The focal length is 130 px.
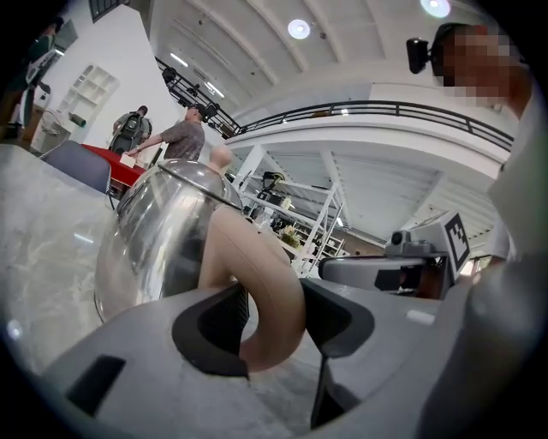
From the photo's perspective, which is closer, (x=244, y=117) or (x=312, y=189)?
(x=312, y=189)

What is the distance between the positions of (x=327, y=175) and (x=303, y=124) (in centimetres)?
156.4

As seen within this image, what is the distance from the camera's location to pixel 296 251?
1.507 m

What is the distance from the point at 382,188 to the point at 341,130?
1.730m

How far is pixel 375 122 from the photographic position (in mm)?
1184

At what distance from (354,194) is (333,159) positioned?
1.402 m

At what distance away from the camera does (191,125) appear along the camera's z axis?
1006mm

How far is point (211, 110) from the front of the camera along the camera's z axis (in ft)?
11.889

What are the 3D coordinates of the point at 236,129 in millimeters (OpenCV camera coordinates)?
(-1537, -3537, 4578)

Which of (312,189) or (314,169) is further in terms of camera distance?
(314,169)

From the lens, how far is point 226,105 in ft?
18.254

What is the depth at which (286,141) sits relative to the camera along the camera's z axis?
222.1 cm

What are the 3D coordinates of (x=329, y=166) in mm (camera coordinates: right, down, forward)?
(1123, -1033, 2455)

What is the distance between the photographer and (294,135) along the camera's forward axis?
2121 millimetres

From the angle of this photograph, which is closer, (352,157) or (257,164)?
(352,157)

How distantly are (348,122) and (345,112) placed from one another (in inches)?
40.47

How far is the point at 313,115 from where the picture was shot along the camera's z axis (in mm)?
2340
